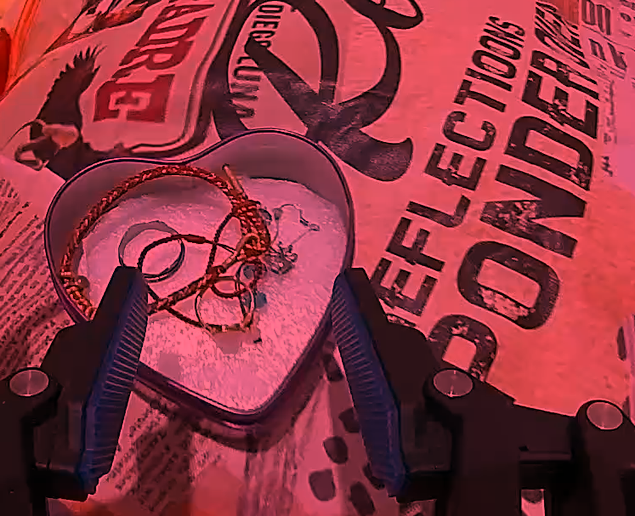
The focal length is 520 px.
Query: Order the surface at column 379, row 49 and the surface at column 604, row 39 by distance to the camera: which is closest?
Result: surface at column 379, row 49
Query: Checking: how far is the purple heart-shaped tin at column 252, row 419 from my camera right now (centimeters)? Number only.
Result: 13.6
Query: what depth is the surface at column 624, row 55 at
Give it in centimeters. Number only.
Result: 33.7
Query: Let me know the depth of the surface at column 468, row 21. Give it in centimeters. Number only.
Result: 25.4
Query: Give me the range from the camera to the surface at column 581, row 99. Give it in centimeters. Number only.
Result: 22.9
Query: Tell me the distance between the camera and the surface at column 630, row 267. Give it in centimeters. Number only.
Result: 18.9
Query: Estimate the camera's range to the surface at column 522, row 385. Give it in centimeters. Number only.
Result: 17.7
